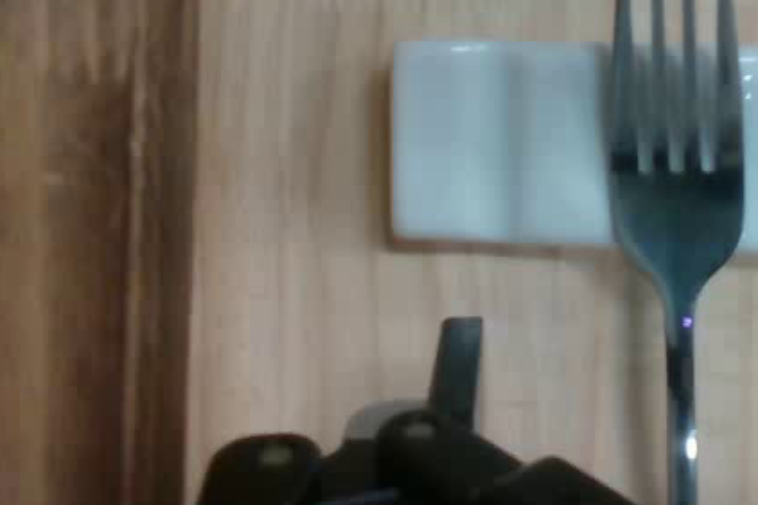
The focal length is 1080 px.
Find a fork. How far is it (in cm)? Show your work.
Pixel: (676, 175)
Endpoints: (617, 238), (741, 234)
Span in the image = √((741 − 617)² + (238 − 234)²) = 124 px
Actual span ≈ 2.6 cm
Distance from the camera = focal length × actual span / span in the image = 1080 × 2.6 / 124 = 22.6 cm
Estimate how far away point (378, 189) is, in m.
0.256
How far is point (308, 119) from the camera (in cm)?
25.8
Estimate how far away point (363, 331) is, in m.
0.256
